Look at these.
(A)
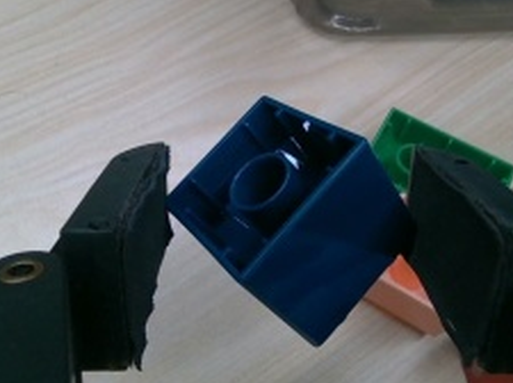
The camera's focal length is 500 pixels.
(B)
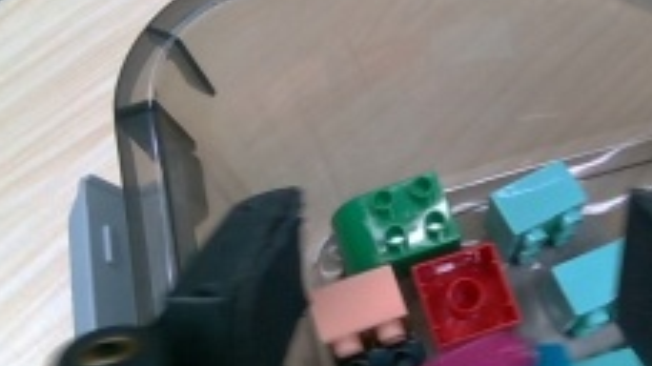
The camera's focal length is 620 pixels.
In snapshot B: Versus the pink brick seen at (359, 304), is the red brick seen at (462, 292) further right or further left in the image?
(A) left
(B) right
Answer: B
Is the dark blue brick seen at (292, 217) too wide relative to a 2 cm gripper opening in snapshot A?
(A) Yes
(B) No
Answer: A
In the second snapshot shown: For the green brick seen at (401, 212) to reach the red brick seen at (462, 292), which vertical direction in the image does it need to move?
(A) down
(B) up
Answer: A
